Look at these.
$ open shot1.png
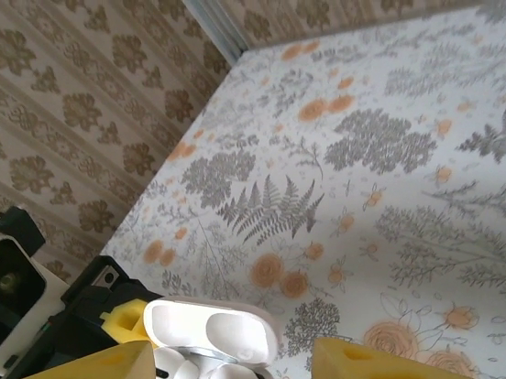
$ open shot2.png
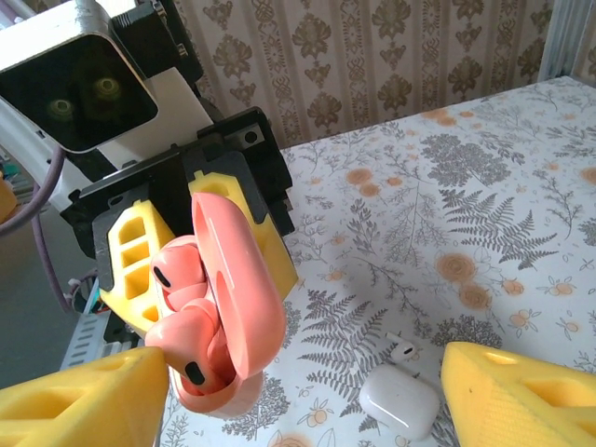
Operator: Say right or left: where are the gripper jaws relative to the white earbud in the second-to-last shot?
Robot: right
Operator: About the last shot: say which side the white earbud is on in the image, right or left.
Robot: right
